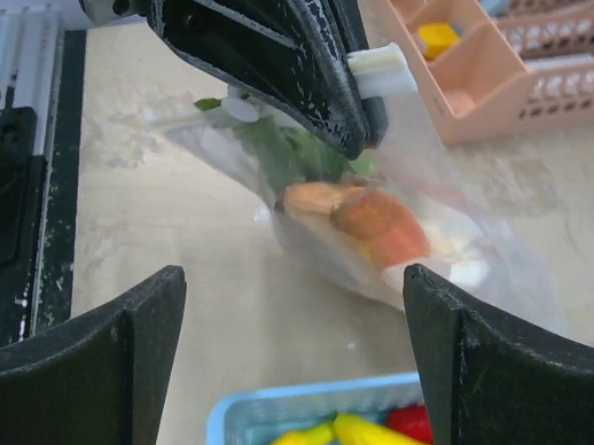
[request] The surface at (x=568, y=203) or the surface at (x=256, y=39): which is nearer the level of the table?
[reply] the surface at (x=568, y=203)
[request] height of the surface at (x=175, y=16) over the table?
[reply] about 28.0 centimetres
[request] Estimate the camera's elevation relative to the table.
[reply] about 36.9 centimetres
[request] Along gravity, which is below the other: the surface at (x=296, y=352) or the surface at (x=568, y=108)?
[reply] the surface at (x=296, y=352)
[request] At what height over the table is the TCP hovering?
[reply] about 23.4 centimetres
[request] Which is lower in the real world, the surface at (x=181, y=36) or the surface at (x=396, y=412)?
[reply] the surface at (x=396, y=412)
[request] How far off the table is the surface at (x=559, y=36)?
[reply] about 5.8 centimetres
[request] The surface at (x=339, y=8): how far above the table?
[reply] about 29.7 centimetres
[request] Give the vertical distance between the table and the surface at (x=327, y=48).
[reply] about 29.2 centimetres
